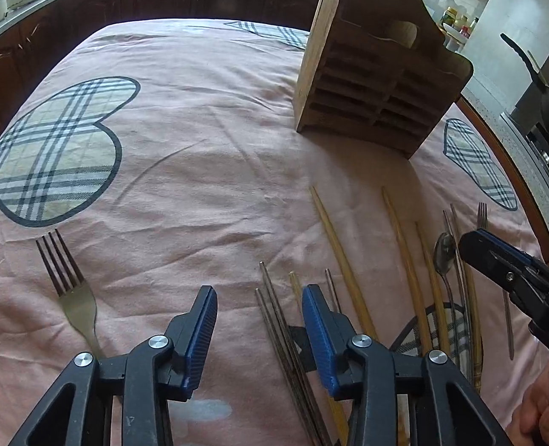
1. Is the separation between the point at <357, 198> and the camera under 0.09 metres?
no
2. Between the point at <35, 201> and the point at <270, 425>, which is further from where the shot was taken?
point at <35, 201>
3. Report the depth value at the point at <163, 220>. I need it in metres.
0.16
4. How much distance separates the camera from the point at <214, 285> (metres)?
0.14
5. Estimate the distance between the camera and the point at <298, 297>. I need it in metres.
0.15
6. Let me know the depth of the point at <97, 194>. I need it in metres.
0.15
